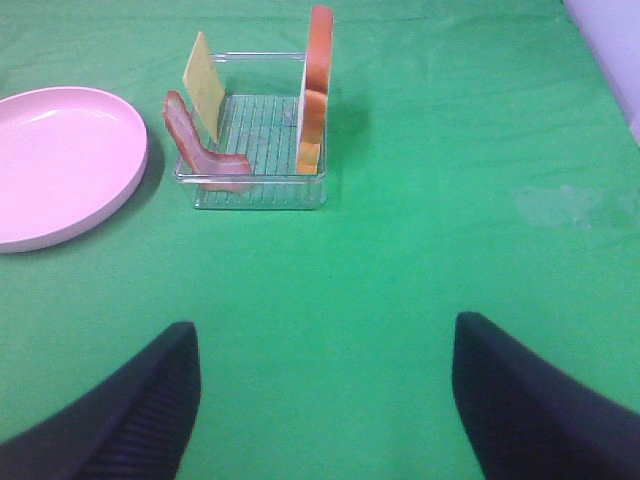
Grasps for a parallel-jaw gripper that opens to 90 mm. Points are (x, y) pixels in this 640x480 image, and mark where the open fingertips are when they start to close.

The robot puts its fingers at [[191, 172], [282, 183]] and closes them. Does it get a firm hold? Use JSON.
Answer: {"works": false, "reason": "too_narrow"}

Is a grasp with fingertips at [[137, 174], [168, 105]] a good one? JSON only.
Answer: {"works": false, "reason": "slips"}

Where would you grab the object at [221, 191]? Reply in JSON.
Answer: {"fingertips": [[227, 214], [245, 145]]}

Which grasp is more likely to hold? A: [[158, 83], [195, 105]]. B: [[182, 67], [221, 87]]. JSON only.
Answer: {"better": "B", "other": "off_balance"}

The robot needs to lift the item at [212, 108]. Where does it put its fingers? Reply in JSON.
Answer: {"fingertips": [[181, 58], [226, 87]]}

